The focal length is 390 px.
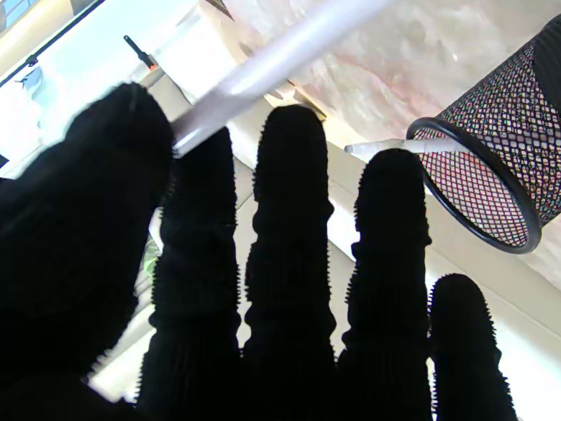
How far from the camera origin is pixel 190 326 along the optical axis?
0.104m

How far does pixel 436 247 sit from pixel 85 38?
77.44 inches

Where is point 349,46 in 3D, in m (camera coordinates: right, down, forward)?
(0.076, -0.183, 0.450)

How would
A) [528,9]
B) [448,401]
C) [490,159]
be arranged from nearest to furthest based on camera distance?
1. [448,401]
2. [490,159]
3. [528,9]

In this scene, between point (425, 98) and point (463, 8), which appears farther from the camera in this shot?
point (425, 98)

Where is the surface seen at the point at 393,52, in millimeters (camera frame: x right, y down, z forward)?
(107, -149, 382)

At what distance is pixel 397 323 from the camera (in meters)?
0.118

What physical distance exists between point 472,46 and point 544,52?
8.4cm

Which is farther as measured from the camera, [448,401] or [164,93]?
[164,93]

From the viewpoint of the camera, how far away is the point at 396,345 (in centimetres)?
11.6

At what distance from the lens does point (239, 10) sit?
0.701m

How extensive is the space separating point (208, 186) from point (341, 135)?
0.603m

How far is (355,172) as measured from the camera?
2.041ft

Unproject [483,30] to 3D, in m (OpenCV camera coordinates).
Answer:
(0.136, -0.120, 0.271)

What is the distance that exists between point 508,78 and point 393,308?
159 millimetres

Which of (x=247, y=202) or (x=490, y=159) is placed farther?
(x=247, y=202)

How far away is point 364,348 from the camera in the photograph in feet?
0.376

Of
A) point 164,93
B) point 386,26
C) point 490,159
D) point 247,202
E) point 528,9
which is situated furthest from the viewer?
point 164,93

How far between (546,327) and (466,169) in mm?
310

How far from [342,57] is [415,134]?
29.4 centimetres

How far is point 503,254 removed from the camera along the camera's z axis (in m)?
0.481

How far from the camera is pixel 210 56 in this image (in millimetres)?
916

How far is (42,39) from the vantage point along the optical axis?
1764mm
